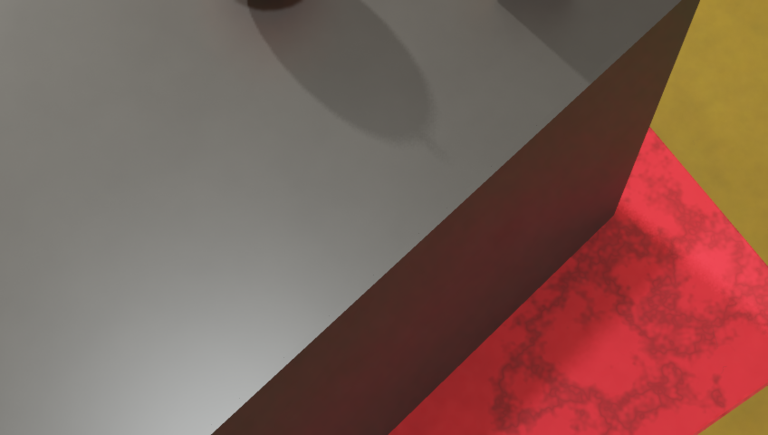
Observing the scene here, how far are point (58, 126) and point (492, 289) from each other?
14.11 inches

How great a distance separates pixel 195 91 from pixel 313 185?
9.4cm

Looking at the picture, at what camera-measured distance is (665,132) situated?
6.369ft

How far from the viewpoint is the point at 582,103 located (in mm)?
817

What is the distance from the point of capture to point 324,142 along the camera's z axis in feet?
2.564

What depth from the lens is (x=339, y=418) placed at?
912 mm

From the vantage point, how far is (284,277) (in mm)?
747

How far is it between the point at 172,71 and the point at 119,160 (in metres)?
0.065

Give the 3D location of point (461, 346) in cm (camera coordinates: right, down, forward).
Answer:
(6.1, 10.1, 106.0)

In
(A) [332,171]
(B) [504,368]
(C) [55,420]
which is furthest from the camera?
(B) [504,368]

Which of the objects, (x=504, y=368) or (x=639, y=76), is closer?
(x=639, y=76)

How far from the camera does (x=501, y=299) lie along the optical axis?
104.9cm

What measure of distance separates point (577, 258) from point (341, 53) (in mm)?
413

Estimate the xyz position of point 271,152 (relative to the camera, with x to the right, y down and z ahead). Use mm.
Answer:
(-65, -37, 779)

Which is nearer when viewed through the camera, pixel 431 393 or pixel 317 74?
pixel 317 74

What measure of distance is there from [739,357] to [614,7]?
41.0 centimetres

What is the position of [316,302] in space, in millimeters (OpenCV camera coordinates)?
(-37, 46, 742)

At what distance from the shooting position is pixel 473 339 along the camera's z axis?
42.35 inches

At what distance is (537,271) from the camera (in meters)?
1.081

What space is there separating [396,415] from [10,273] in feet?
1.298

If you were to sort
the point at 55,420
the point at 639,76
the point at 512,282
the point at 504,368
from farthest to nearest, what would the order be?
the point at 504,368
the point at 512,282
the point at 639,76
the point at 55,420

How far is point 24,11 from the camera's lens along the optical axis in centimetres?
81.6

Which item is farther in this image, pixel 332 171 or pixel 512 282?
pixel 512 282
